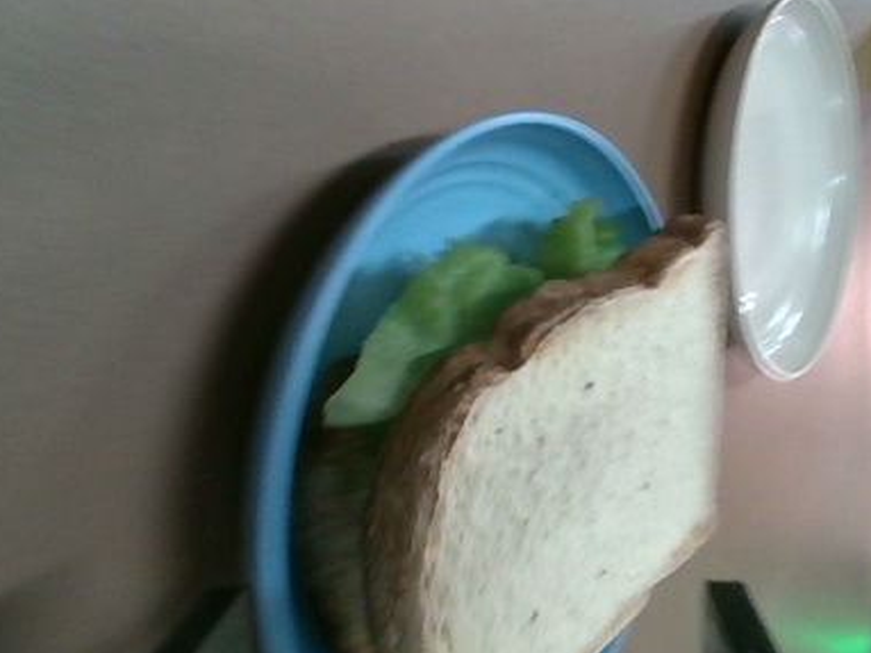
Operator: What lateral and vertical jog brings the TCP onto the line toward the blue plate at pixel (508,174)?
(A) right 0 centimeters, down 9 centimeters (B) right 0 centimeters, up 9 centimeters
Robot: B
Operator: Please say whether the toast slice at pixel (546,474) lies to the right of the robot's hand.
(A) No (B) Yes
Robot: B
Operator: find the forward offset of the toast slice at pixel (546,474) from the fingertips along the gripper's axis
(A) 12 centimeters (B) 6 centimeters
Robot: B
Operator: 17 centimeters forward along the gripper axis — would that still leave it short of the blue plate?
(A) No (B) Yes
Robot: A
